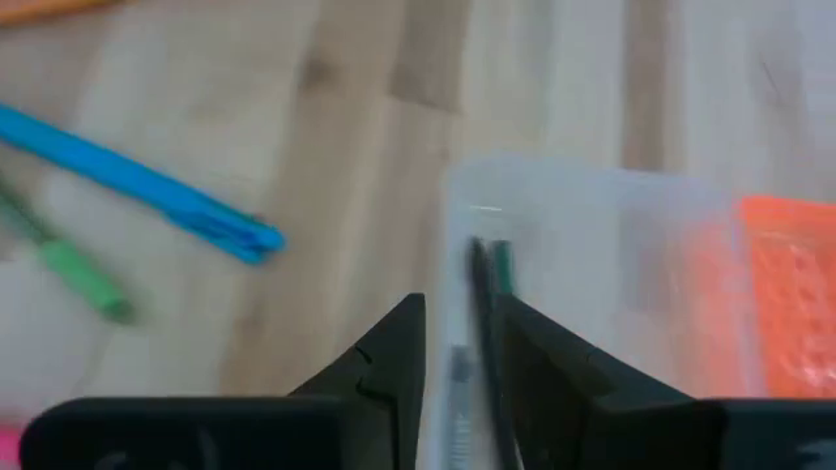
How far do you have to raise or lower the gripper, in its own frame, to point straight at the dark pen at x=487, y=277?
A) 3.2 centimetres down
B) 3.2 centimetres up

A) 3.2 centimetres down

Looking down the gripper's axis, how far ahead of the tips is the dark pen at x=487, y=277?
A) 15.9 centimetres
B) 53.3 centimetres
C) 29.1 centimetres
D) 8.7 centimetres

D) 8.7 centimetres

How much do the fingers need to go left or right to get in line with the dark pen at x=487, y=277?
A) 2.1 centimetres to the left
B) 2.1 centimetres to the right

B) 2.1 centimetres to the right

